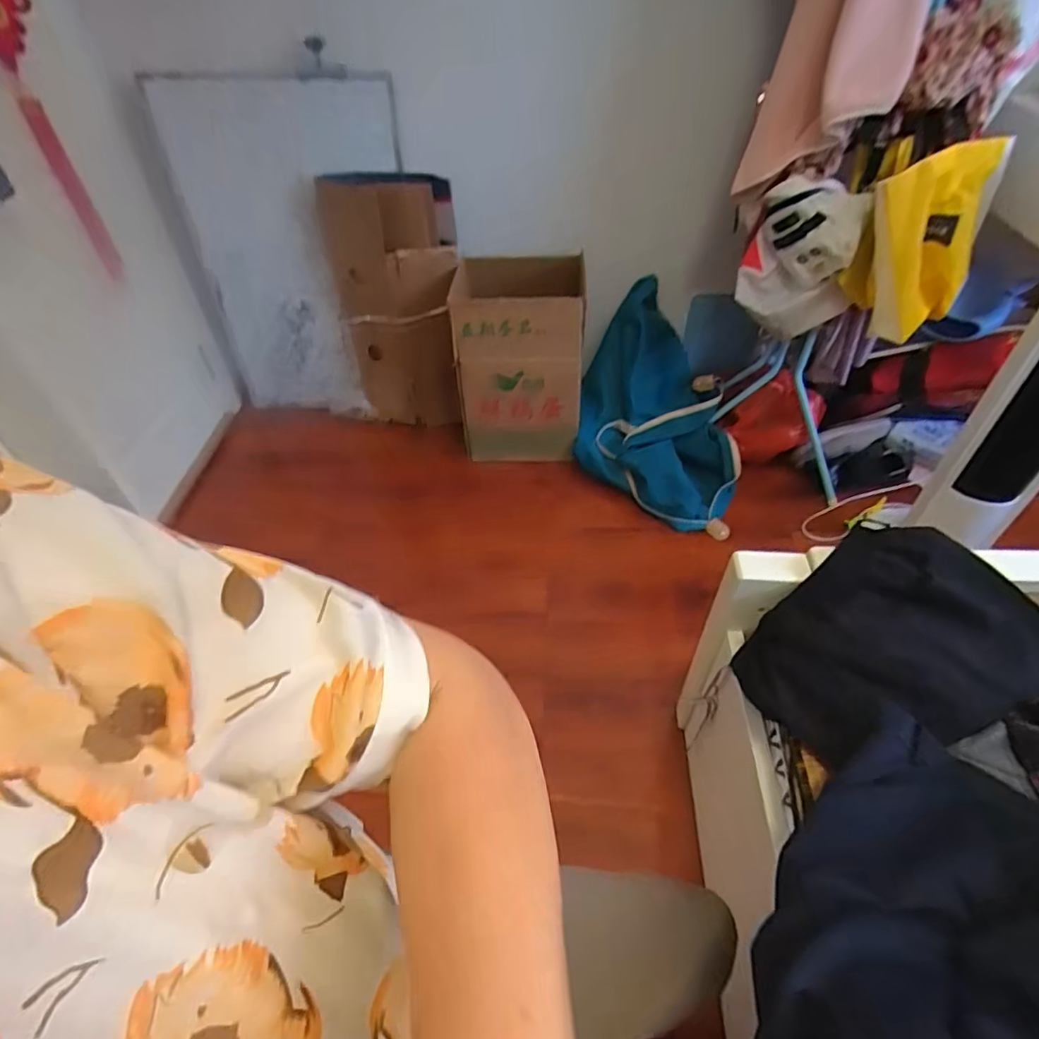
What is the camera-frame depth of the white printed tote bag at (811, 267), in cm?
121.5
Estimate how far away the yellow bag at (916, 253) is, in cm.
115.0
